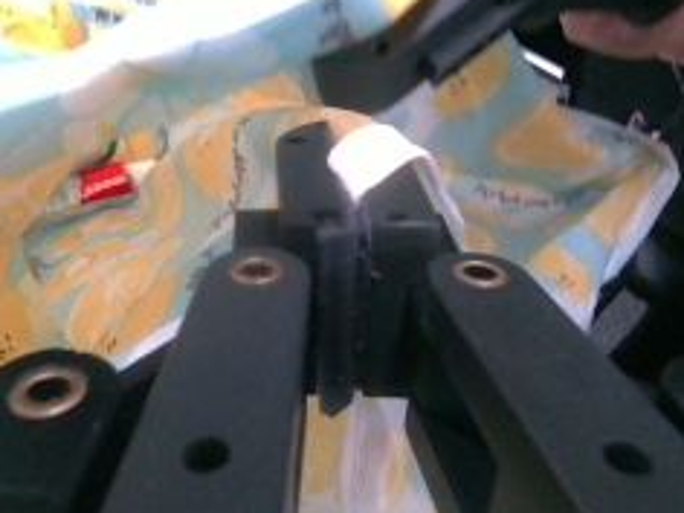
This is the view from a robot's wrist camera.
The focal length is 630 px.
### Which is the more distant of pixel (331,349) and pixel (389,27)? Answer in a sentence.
Pixel (389,27) is the more distant one.

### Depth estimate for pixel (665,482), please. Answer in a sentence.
That's 5 cm.

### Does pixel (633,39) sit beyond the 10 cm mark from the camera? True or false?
true

